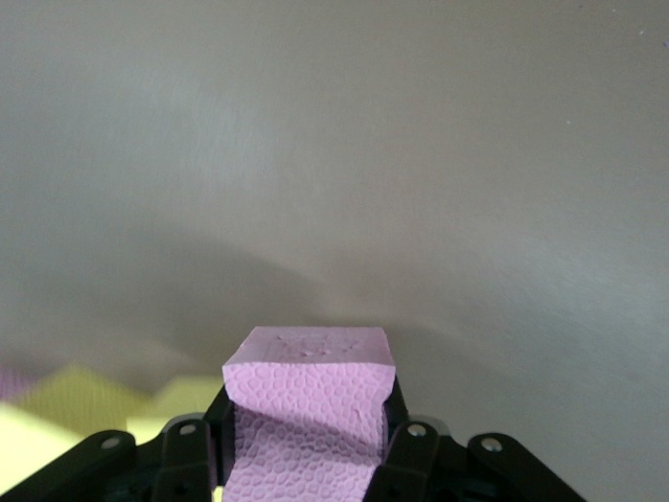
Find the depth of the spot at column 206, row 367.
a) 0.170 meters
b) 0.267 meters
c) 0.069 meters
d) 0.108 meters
b
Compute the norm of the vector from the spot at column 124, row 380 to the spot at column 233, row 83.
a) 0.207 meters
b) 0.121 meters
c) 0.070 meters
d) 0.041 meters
a
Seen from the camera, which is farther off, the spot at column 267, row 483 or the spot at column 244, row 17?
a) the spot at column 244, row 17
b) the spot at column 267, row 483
a
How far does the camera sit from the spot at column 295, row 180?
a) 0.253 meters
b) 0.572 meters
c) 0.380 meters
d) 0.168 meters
a
